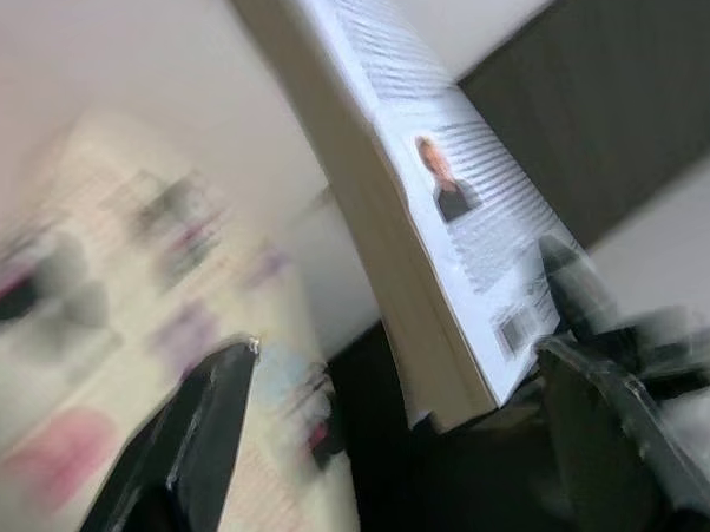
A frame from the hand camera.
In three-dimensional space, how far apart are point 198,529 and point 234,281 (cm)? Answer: 96.4 centimetres
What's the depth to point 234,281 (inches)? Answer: 39.8 inches
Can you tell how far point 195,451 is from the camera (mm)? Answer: 75 millimetres
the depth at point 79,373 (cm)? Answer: 50.2 centimetres
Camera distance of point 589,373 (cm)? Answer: 8.9 centimetres
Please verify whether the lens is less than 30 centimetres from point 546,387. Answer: yes
